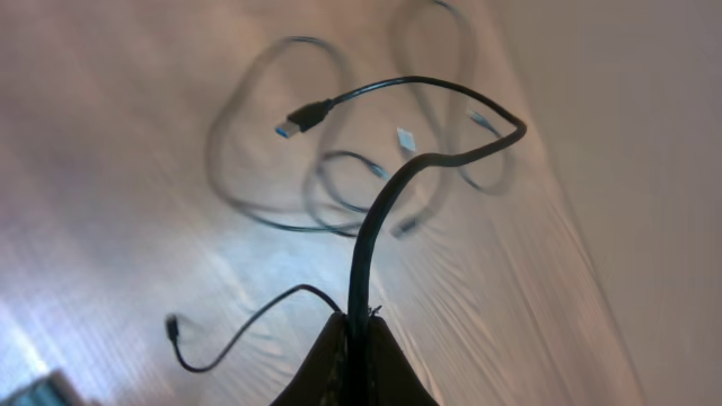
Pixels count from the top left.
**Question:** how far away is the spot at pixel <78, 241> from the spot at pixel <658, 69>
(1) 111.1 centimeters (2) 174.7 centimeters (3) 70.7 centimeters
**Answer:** 3

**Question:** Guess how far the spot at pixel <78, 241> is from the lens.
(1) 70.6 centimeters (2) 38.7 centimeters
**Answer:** 2

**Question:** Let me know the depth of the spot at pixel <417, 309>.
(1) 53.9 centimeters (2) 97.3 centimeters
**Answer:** 1

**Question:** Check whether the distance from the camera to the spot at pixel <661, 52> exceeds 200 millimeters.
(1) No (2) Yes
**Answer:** 2

